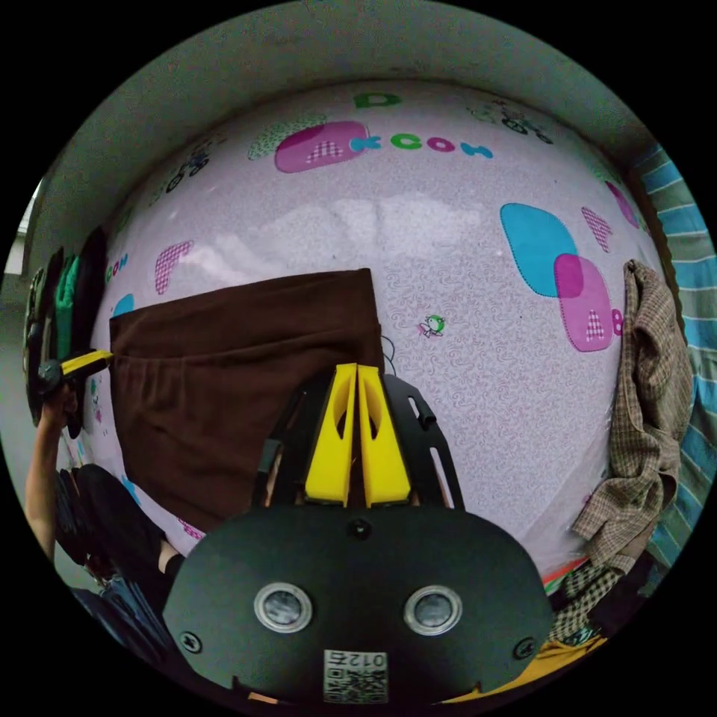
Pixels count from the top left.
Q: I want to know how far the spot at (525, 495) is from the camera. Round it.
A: The depth is 18 cm.
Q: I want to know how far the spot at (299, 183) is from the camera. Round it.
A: The depth is 20 cm.
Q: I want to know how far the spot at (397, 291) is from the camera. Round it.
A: The depth is 19 cm.
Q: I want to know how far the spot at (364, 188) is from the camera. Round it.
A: The depth is 19 cm.
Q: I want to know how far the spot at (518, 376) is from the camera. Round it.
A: The depth is 18 cm.
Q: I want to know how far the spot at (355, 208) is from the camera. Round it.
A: The depth is 19 cm.
